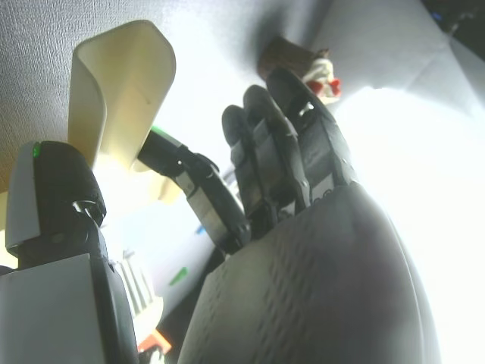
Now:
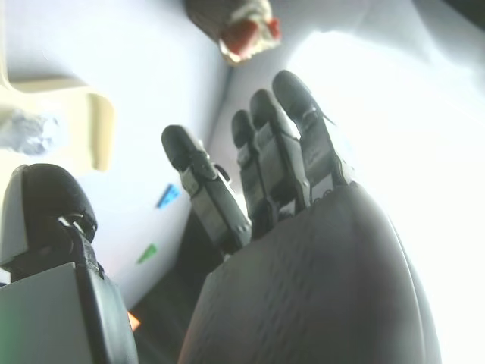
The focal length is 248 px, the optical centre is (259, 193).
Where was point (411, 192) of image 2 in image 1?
[451, 234]
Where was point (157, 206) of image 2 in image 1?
[196, 232]
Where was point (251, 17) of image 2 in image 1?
[318, 79]
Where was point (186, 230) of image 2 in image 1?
[214, 254]
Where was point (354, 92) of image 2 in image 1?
[399, 139]
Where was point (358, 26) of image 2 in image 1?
[408, 85]
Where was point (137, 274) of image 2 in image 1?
[167, 295]
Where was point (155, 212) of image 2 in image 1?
[195, 237]
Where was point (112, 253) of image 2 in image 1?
[154, 275]
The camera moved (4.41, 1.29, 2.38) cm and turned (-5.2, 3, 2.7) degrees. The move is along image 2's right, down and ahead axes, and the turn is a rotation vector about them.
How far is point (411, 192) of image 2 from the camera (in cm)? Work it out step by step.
Same point in image 1: (451, 234)
Lens distortion: small
Without the rotation = (451, 234) rotated by (5.2, -3, -2.7) degrees = (431, 202)
Shift in x = 431 - 411 = 20 px
Pixels from centre = 431 - 259 = 172 px
Depth = (focal length × move right - pixels from centre × move ahead) / shift = (248 × 4.41 - 172 × 2.38) / 20 = (1093.68 - 409.36) / 20 = 684.32 / 20 = 34.2 cm
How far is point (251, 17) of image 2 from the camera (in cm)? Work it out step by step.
Same point in image 1: (318, 79)
Lens distortion: small
Without the rotation = (318, 79) rotated by (5.2, -3, -2.7) degrees = (301, 49)
Shift in x = 301 - 251 = 50 px
Pixels from centre = 301 - 259 = 42 px
Depth = (focal length × move right - pixels from centre × move ahead) / shift = (248 × 4.41 - 42 × 2.38) / 50 = (1093.68 - 99.96) / 50 = 993.72 / 50 = 19.9 cm
